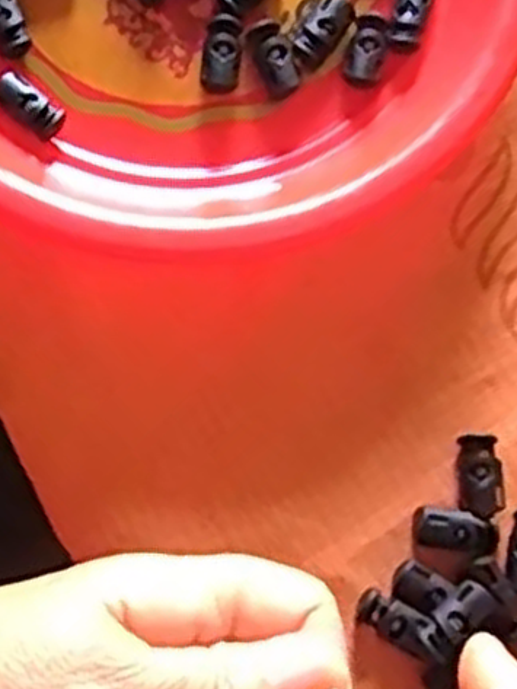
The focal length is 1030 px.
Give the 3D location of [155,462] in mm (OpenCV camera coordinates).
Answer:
(-37, 42, 375)

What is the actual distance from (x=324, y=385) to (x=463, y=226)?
0.079 m

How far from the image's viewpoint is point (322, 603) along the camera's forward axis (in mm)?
265

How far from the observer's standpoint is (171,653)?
9.60 inches

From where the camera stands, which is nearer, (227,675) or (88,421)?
(227,675)

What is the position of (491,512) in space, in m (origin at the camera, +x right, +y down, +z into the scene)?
(0.078, 0.056, 0.368)

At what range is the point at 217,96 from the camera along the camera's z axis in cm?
37.4

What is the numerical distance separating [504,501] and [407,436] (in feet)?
0.126

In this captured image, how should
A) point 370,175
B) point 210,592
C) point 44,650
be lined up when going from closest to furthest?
1. point 44,650
2. point 210,592
3. point 370,175

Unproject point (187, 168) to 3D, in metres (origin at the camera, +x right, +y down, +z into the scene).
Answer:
(-0.026, -0.064, 0.371)

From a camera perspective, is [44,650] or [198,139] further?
[198,139]

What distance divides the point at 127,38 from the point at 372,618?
0.729 feet

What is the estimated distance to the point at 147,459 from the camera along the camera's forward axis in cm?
37.5

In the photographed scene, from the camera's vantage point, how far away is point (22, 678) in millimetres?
228

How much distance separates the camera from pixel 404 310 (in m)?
0.387

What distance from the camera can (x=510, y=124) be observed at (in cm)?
39.8

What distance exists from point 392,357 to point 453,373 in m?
0.022

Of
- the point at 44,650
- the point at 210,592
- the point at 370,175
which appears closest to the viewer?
the point at 44,650

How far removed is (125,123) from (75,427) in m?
0.112

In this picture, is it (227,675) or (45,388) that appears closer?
(227,675)

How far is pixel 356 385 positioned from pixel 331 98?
4.16 inches

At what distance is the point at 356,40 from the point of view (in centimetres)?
37.8

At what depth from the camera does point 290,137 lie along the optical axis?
37.7 centimetres
